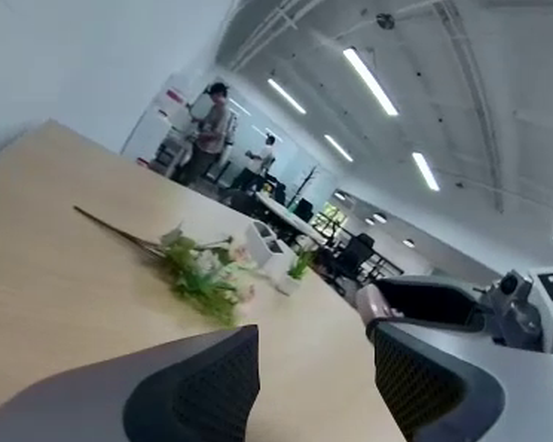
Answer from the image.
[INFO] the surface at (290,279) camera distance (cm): 56.7
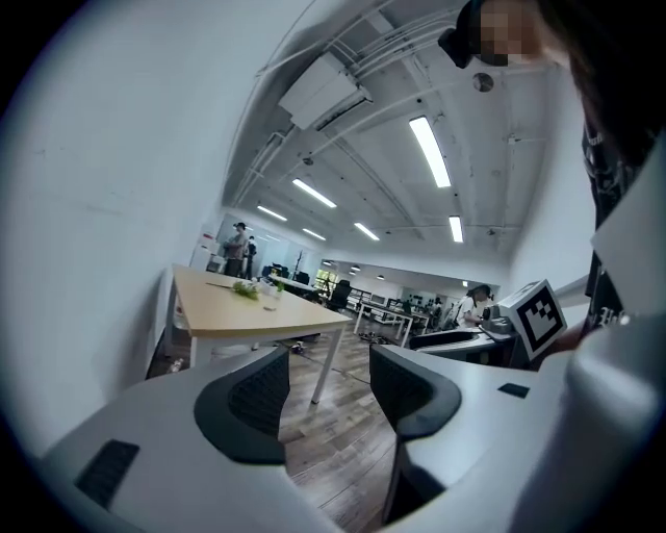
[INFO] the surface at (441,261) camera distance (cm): 449.5
